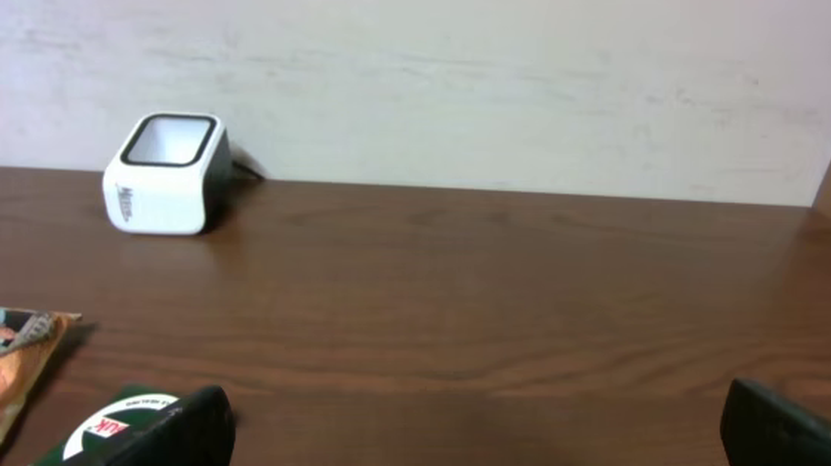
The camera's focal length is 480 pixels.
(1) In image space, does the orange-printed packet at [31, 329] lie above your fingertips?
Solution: yes
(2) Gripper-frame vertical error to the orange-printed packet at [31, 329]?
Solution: down by 91 millimeters
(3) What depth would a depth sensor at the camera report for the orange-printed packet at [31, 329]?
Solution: about 291 millimeters
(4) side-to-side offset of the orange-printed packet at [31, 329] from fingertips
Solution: left by 268 millimeters
